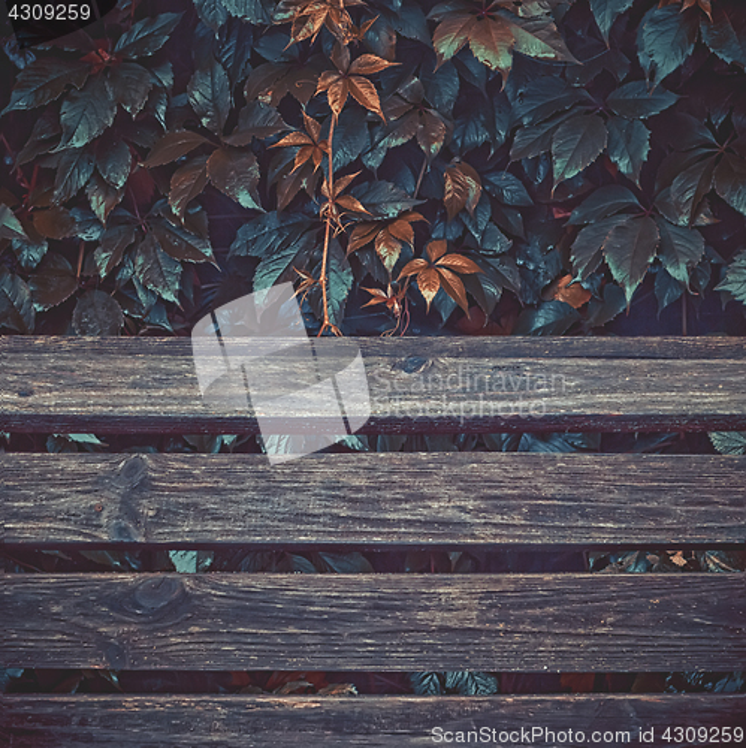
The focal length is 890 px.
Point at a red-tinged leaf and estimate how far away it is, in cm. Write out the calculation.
Pixel: (631, 252)
Endpoints: (627, 302), (640, 217)
Size in the image = sqrt((640 - 627)^2 + (302 - 217)^2) = 86 px
True size ≈ 8.8 cm
Depth = focal length * true size / size in the image = 890 * 8.8 / 86 = 91.1 cm
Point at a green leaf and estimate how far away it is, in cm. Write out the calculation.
Pixel: (337, 281)
Endpoints: (337, 241), (337, 325)
Size in the image = 325 - 241 = 84 px
True size ≈ 8.7 cm
Depth = focal length * true size / size in the image = 890 * 8.7 / 84 = 92.2 cm
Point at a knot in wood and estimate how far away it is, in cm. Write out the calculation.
Pixel: (157, 593)
Endpoints: (135, 600), (183, 585)
Size in the image = sqrt((183 - 135)^2 + (600 - 585)^2) = 50 px
True size ≈ 4.7 cm
Depth = focal length * true size / size in the image = 890 * 4.7 / 50 = 83.7 cm
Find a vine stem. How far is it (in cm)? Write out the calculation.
Pixel: (328, 232)
Endpoints: (322, 334), (334, 115)
Size in the image = sqrt((334 - 322)^2 + (334 - 115)^2) = 219 px
True size ≈ 22.7 cm
Depth = focal length * true size / size in the image = 890 * 22.7 / 219 = 92.3 cm
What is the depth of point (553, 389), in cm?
83.2
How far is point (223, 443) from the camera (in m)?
0.97
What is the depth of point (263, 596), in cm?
83.5
